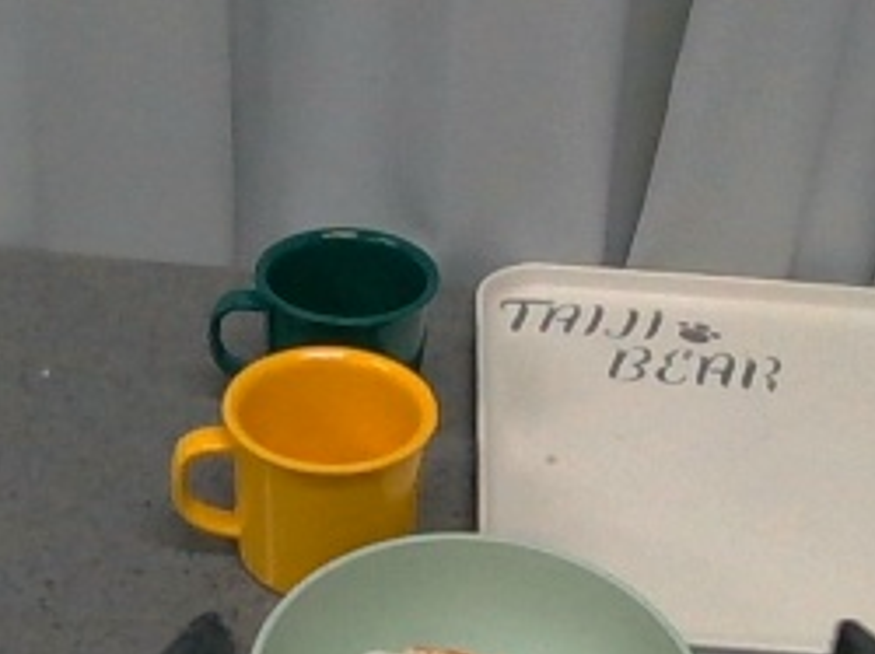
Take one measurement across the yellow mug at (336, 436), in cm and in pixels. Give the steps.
Real span ≈ 9.2 cm
Endpoints: (240, 551), (398, 364)
Span in the image = √((398 - 240)² + (551 - 364)²) = 245 px
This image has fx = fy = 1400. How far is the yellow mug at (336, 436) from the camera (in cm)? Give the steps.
Distance = focal length × real span / span in the image = 1400 × 9.2 / 245 = 52.6 cm
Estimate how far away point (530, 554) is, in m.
0.461
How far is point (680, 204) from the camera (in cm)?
69.6
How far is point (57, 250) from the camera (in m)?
0.750
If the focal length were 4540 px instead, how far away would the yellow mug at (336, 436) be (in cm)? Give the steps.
Distance = focal length × real span / span in the image = 4540 × 9.2 / 245 = 170.5 cm
